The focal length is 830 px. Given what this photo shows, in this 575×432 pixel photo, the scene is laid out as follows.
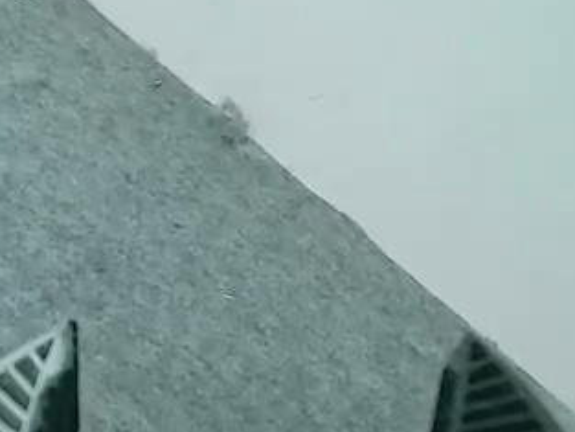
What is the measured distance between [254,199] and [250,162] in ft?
0.090

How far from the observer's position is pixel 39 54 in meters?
0.391

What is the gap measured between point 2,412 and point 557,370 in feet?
1.333

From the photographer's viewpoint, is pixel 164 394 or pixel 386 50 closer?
pixel 164 394

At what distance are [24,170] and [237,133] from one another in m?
0.135

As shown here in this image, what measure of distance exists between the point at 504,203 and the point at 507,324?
0.221ft

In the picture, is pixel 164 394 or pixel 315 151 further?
pixel 315 151

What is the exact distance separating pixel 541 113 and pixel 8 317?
0.273 m

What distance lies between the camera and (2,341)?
268 millimetres

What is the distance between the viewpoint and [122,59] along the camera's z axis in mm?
428

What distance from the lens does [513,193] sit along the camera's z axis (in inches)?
17.47

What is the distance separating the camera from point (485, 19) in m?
0.414

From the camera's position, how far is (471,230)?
0.452 m

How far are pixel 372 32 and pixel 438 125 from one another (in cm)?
5.8

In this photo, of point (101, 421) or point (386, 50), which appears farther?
point (386, 50)

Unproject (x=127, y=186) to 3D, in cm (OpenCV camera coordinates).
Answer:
(-7.0, -1.3, 35.9)

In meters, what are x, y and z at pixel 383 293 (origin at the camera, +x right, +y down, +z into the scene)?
(0.045, 0.037, 0.405)

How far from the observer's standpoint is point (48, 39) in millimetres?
404

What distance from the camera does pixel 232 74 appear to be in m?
0.466

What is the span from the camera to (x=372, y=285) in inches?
15.95

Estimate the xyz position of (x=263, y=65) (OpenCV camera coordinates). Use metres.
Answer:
(-0.013, -0.083, 0.459)
